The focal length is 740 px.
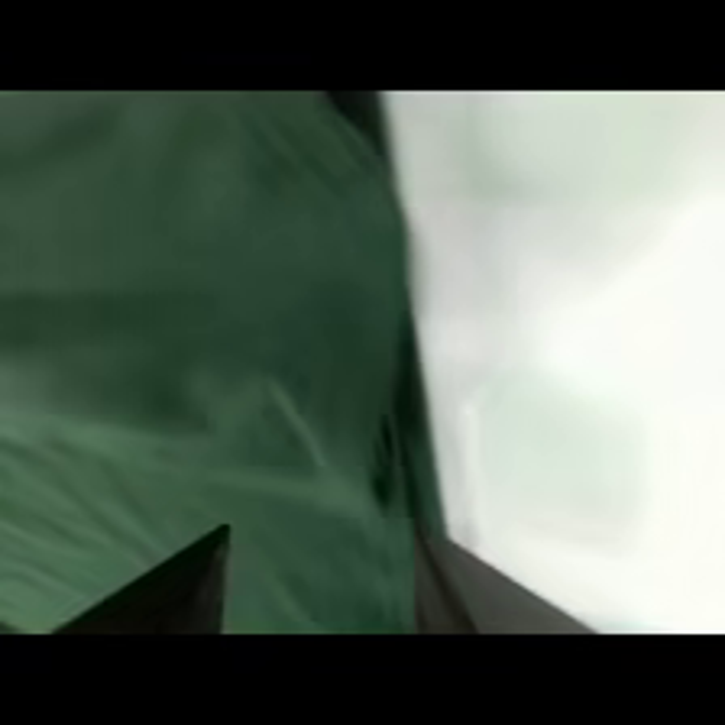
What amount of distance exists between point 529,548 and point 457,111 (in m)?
0.136

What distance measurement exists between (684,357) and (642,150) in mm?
50

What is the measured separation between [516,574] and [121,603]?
0.462 ft

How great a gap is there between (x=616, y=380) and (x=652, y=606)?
0.078m

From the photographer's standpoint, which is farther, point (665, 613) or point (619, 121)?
point (665, 613)

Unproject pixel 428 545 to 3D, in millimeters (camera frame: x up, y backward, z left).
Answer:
(-35, -180, -28)

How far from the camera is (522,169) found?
0.160 metres

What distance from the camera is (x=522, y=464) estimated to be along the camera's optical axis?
213 millimetres

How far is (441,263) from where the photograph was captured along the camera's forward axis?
0.185 metres

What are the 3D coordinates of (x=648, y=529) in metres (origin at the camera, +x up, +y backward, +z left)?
(-0.034, -0.201, -0.090)

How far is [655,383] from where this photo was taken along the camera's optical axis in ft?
0.579

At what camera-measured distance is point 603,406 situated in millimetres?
188

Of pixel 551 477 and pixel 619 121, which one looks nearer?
pixel 619 121

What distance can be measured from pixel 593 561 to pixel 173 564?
0.130 m

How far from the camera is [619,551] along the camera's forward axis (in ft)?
0.693

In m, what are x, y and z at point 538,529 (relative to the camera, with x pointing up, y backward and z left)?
(-0.038, -0.222, -0.067)

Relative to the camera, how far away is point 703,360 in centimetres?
16.7

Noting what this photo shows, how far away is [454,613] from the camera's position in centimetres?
15.9

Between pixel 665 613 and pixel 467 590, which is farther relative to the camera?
pixel 665 613

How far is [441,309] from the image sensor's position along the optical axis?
19.3 cm
